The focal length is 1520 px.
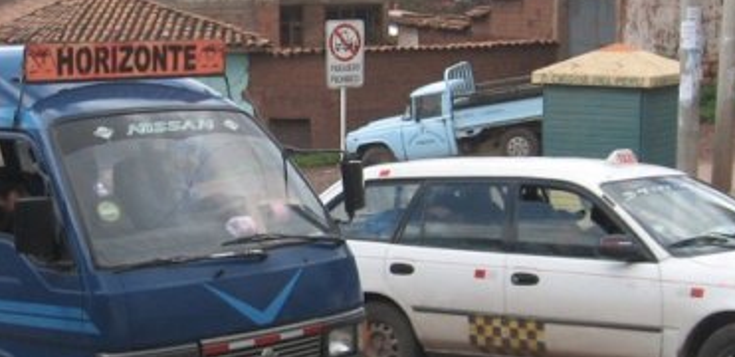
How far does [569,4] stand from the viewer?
3759 cm

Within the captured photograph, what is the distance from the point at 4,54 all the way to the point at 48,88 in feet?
1.21

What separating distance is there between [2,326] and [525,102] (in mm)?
21243

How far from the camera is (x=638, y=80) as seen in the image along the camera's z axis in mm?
19184

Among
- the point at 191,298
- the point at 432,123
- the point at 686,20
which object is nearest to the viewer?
the point at 191,298

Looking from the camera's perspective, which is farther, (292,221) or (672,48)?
(672,48)

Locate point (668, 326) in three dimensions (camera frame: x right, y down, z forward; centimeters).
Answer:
(171, 84, 885)

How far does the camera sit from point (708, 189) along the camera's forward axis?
10.1m

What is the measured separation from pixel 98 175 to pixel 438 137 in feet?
70.9

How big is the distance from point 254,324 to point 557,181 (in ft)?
10.0

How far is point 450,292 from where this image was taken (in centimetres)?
974

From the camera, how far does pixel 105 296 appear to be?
670 centimetres

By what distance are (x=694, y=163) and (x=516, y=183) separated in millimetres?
8099

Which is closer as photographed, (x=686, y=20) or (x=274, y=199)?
(x=274, y=199)

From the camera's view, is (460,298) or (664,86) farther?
(664,86)

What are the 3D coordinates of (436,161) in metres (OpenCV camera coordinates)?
(0.47, -0.12, 10.44)

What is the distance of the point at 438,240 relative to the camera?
9951 mm

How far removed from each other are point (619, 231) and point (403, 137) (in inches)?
792

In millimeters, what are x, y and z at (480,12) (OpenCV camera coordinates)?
(3206, -4723, 43745)

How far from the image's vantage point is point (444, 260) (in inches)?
386

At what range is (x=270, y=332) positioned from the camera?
720 centimetres

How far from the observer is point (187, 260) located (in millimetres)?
7005

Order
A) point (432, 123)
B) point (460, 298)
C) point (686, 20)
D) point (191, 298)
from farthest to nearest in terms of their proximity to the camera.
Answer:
point (432, 123) → point (686, 20) → point (460, 298) → point (191, 298)
